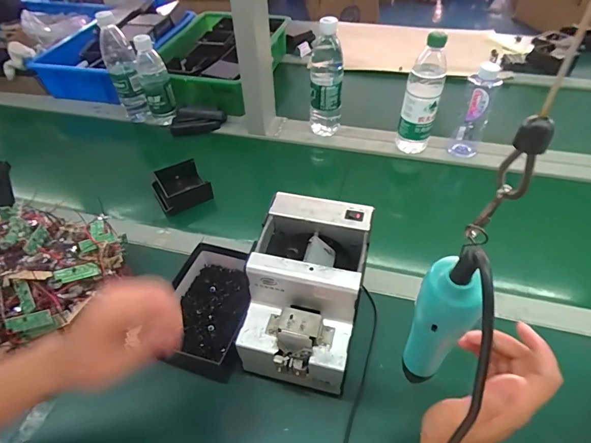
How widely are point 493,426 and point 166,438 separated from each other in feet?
1.11

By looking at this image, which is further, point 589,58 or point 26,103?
point 589,58

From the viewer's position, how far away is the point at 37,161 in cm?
110.1

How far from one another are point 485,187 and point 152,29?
3.098 ft

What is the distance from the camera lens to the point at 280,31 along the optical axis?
1.04 meters

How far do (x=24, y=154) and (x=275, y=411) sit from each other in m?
1.07

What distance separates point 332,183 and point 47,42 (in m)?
0.97

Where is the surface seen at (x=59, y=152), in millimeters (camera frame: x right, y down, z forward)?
(-656, -193, 1058)

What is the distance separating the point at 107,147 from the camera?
3.232 ft

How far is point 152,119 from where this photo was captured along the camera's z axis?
2.974 feet

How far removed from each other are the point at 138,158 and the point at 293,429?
2.584 feet

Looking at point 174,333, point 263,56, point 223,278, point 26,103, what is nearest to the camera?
point 174,333

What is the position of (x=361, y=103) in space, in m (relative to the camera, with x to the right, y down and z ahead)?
(0.195, -0.349, 1.128)

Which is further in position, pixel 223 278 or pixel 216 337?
pixel 223 278

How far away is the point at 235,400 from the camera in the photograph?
45.3 cm

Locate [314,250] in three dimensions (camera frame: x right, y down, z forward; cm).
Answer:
(2.1, 3.3, 43.5)

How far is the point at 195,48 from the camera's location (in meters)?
1.01

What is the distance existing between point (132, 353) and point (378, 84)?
1.01 meters

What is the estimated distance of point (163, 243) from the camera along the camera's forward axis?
25.19 inches

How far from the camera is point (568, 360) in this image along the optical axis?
18.65 inches

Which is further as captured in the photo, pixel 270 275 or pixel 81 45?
pixel 81 45

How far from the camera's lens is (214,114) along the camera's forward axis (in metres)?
0.85

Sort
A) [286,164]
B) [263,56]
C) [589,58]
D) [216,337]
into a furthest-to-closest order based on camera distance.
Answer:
[589,58], [286,164], [263,56], [216,337]
